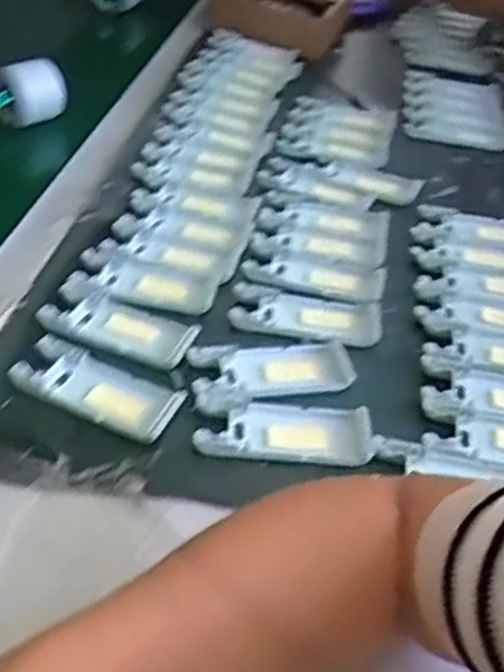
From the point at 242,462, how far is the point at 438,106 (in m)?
0.544

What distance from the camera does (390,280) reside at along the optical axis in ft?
1.907

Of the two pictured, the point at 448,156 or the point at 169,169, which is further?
the point at 448,156

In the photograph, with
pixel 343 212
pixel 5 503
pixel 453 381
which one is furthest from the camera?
pixel 343 212

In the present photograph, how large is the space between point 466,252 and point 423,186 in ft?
0.349

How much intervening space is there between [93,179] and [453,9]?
1.996 ft

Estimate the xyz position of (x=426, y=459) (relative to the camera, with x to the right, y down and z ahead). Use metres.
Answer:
(0.103, 0.073, 0.455)

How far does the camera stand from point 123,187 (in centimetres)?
64.9

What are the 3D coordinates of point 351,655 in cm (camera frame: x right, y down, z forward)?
(4.0, 13.1, 32.1)

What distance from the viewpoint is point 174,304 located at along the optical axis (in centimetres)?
54.1

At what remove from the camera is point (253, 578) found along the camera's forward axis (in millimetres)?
299

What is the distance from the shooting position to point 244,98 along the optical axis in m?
0.805

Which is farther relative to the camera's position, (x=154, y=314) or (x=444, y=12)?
(x=444, y=12)

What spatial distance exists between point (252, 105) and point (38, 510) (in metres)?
0.533

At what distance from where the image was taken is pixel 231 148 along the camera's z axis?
0.718 meters

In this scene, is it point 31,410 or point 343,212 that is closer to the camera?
point 31,410

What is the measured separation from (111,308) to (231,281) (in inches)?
3.66

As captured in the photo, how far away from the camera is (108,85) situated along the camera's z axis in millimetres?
1100

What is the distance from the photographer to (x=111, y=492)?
40.7 centimetres

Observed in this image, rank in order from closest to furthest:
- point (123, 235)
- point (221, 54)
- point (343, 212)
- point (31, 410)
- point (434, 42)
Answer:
point (31, 410), point (123, 235), point (343, 212), point (221, 54), point (434, 42)

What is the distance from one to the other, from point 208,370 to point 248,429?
0.051 metres

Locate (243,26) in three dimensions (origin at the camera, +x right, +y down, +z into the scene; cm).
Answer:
(-1.0, -39.5, 92.6)

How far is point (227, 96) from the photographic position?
801 millimetres
